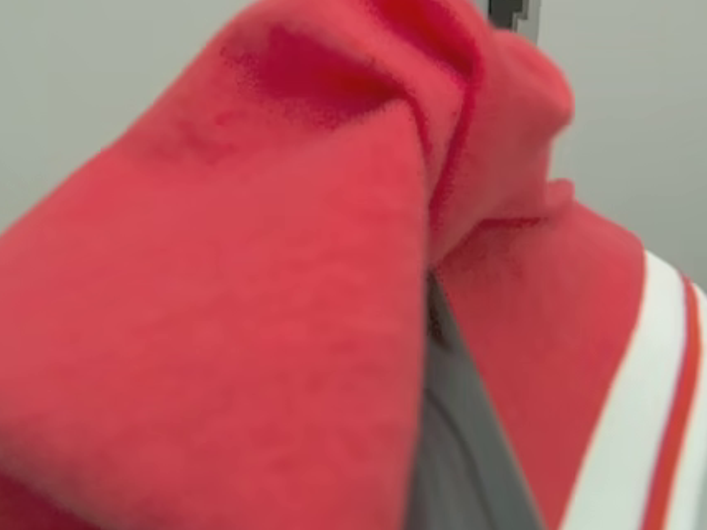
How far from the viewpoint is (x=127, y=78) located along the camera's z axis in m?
0.675

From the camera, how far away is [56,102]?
685mm

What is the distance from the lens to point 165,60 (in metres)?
0.666

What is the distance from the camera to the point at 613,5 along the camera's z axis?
0.651 metres

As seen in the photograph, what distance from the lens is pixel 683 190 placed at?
2.404 feet
